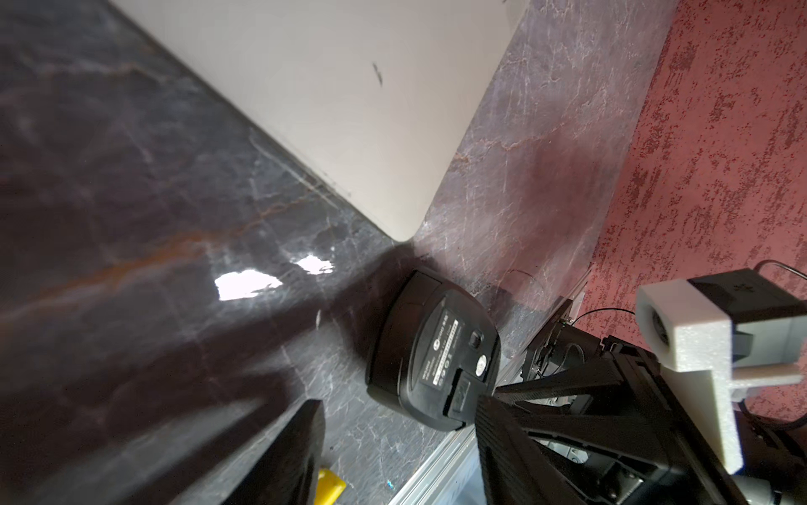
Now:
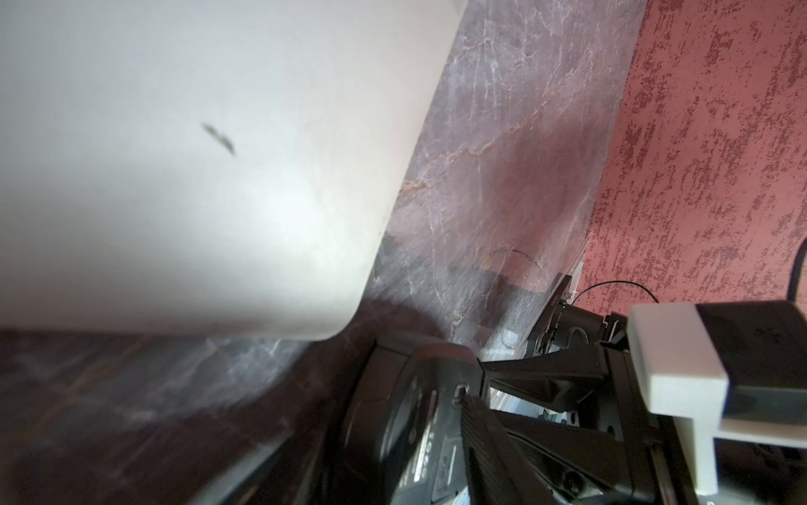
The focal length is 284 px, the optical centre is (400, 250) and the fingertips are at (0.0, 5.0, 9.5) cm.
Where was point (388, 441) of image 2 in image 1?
[418, 339]
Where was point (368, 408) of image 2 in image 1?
[407, 308]
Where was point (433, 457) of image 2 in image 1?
[449, 374]
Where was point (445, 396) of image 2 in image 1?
[463, 332]
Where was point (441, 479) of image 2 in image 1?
[455, 403]
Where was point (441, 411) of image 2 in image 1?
[459, 342]
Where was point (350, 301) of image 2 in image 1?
[421, 209]
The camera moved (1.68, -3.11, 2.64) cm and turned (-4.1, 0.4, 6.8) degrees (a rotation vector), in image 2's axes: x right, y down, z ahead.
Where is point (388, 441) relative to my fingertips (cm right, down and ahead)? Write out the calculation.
In image 1: (418, 339)
Lens distortion: small
With the camera's turn undone = (418, 339) rotated by (4.1, -0.4, -6.8) degrees = (425, 315)
Shift in y = 315 − 441 = -126 px
Pixels from centre = 315 − 250 = 65 px
Depth = (focal length × move down − pixels from centre × move ahead) / shift = (284 × (-3.11) − 65 × 2.64) / (-126) = (-883.24 − 171.6) / (-126) = -1054.84 / (-126) = 8.4 cm
Right of the camera ≈ -0.3 cm
Down from the camera ≈ 5.3 cm
From the fingertips = (right, down, depth) − fingertips = (-0.3, 5.3, 8.4) − (0.0, 5.0, 9.5) = (-0.3, 0.3, -1.1) cm
Is that point where the fingertips would close? yes
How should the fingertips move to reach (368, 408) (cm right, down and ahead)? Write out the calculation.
In image 1: (407, 308)
Lens distortion: small
With the camera's turn undone = (407, 308) rotated by (4.1, -0.4, -6.8) degrees = (410, 286)
Shift in y = 286 − 408 = -122 px
Pixels from centre = 286 − 250 = 36 px
Depth = (focal length × move down − pixels from centre × move ahead) / shift = (284 × (-3.11) − 36 × 2.64) / (-122) = (-883.24 − 95.04) / (-122) = -978.28 / (-122) = 8.0 cm
Right of the camera ≈ -0.9 cm
Down from the camera ≈ 4.2 cm
From the fingertips = (right, down, depth) − fingertips = (-0.9, 4.2, 8.0) − (0.0, 5.0, 9.5) = (-0.9, -0.8, -1.5) cm
Is that point where the fingertips would close? maybe
